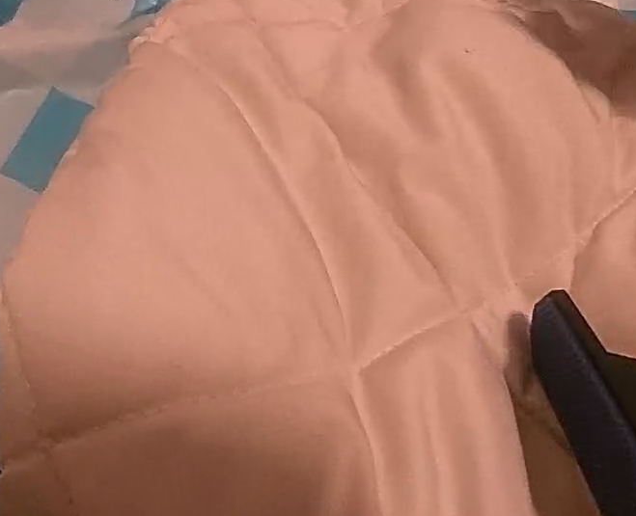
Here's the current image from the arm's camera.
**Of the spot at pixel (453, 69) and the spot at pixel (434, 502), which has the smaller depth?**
spot at pixel (434, 502)

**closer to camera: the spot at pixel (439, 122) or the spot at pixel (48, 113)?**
spot at pixel (439, 122)

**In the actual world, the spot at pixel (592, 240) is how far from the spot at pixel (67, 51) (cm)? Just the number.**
22.2

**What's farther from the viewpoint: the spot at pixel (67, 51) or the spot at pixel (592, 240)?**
spot at pixel (67, 51)

